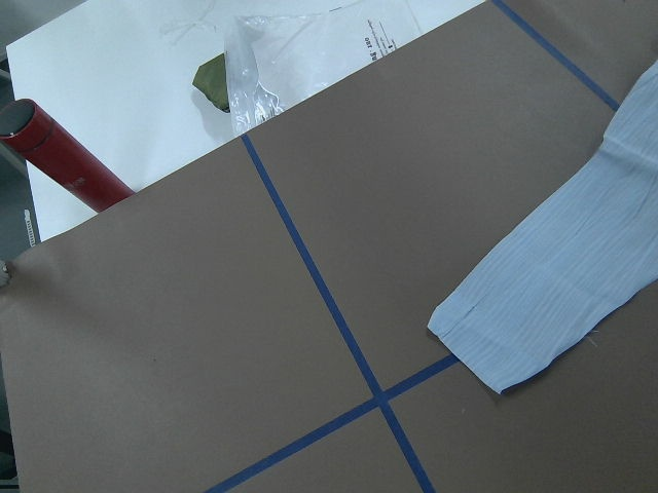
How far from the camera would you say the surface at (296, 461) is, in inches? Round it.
19
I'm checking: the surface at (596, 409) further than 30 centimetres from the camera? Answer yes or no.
yes
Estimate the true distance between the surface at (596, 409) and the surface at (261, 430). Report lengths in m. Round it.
0.32
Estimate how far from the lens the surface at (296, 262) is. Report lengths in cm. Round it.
56
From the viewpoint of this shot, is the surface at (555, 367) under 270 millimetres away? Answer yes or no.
no
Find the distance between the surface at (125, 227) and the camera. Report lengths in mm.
644
